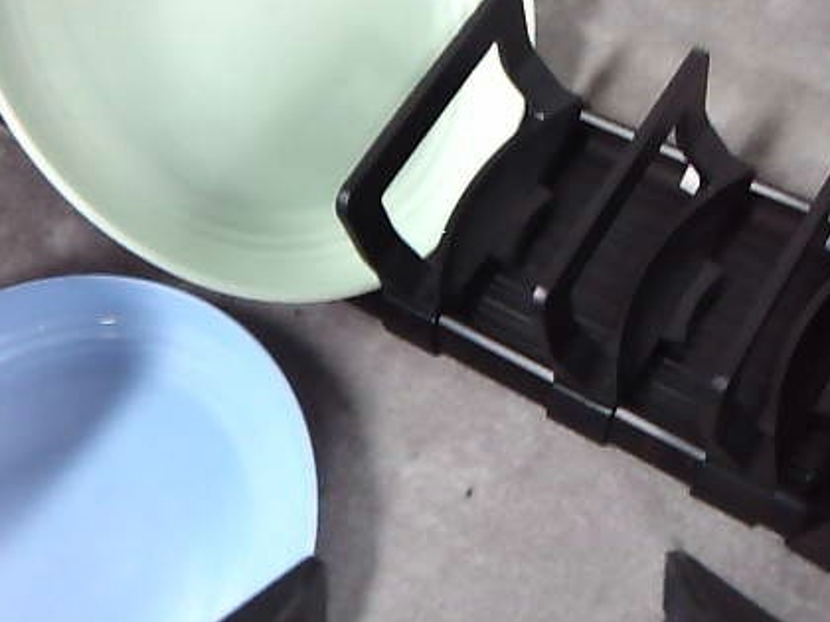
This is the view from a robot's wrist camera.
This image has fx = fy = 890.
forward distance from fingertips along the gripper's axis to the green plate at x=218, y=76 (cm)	20.9
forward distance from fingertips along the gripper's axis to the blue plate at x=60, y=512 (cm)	17.5
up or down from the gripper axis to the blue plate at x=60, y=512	down
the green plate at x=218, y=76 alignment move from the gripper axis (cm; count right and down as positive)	(-9.1, -5.6)
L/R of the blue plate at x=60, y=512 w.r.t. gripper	left
